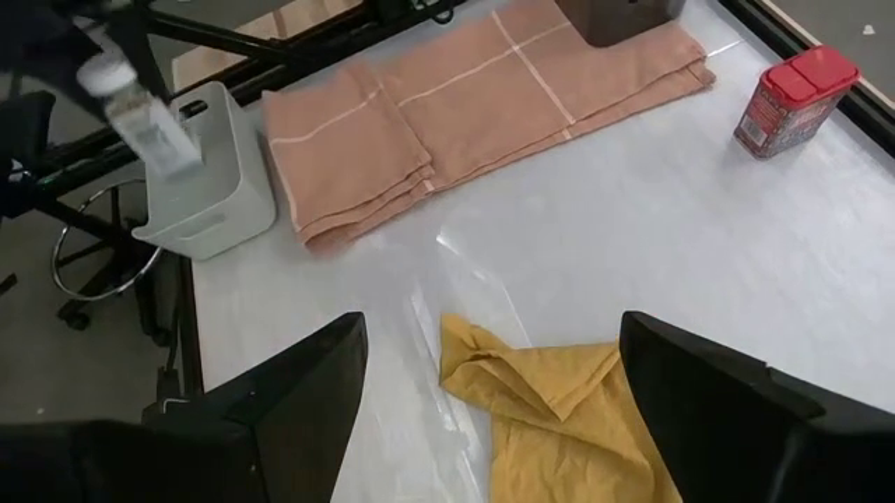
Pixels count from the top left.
### Cutting the print down the middle and keeping only the right piece, would you still have most of the red-lidded spice jar?
yes

### Would the white lid be in the half of this photo touching the neighbouring image if the neighbour went on the right?
no

### Would a sideways shift to the camera's right take the gripper toward or away from the red-lidded spice jar?
toward

### If the white lid were pushed a little toward the left edge of the frame, would it get farther from the centre?
yes

